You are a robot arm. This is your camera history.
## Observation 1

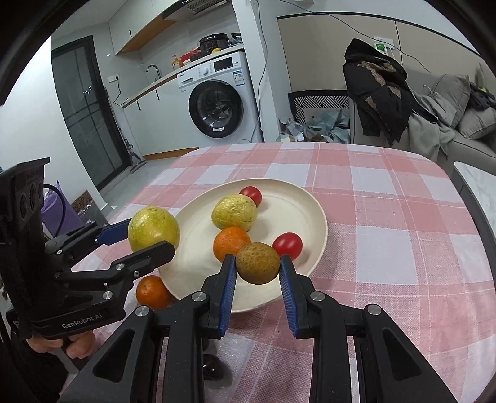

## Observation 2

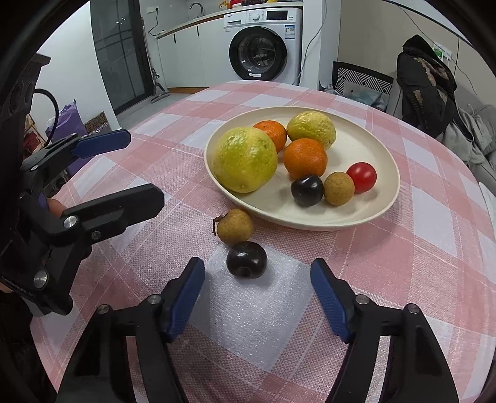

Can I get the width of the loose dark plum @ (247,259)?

2.5 centimetres

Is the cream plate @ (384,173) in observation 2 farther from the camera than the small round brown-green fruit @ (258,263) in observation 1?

yes

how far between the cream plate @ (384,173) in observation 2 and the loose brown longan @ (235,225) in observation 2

15.9 centimetres

